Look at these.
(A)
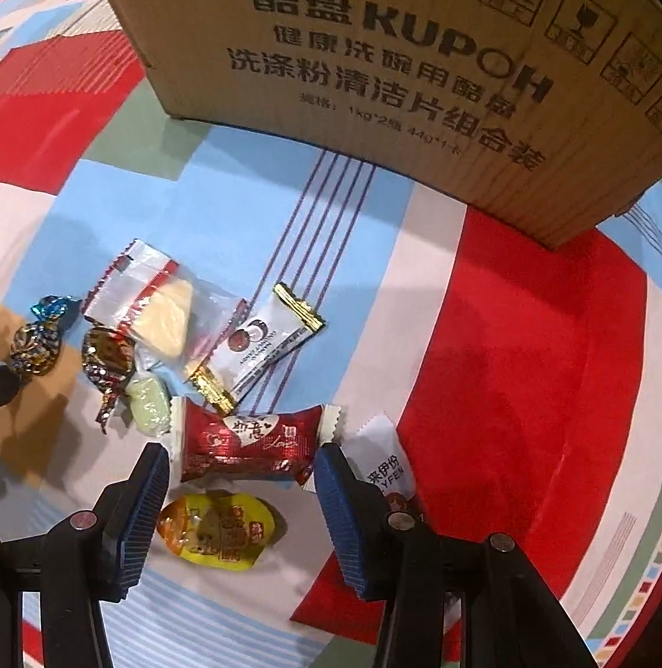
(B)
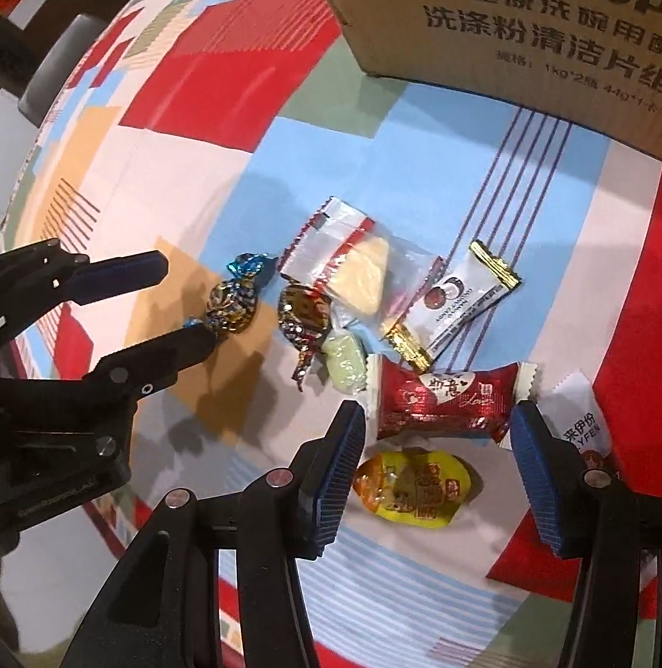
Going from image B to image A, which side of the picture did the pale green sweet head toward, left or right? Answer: left
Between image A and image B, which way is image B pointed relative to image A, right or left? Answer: left
